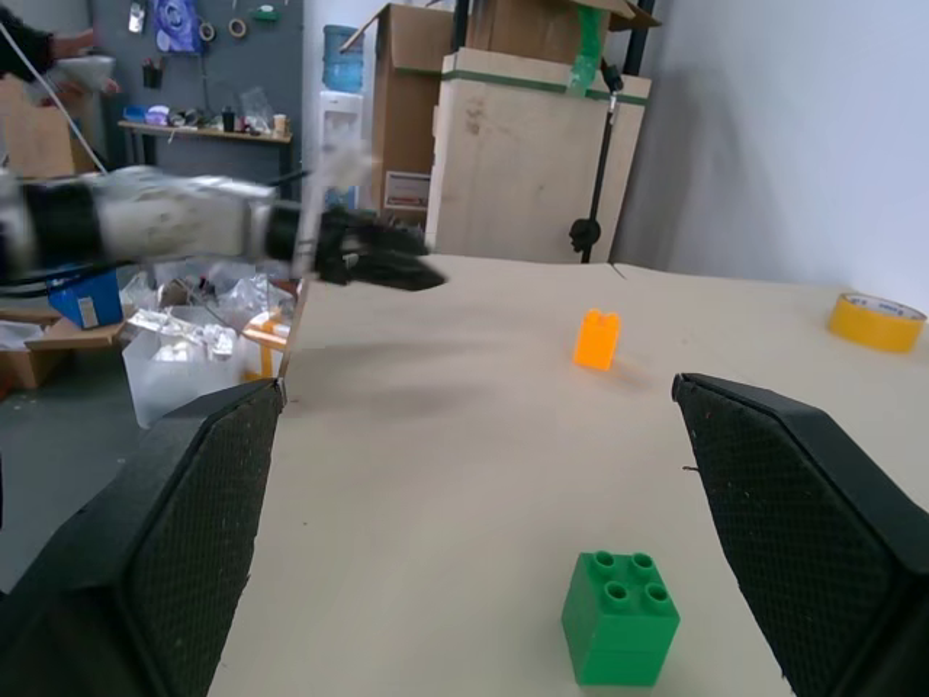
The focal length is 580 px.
est. length of the orange-yellow cube near (598, 339):
2.0 in
width of the orange-yellow cube near (598, 339) in scene:
1.3 in
true distance the orange-yellow cube near (598, 339) to the green cube near (623, 616):
12.7 in
more distant: the orange-yellow cube near (598, 339) or the green cube near (623, 616):
The orange-yellow cube
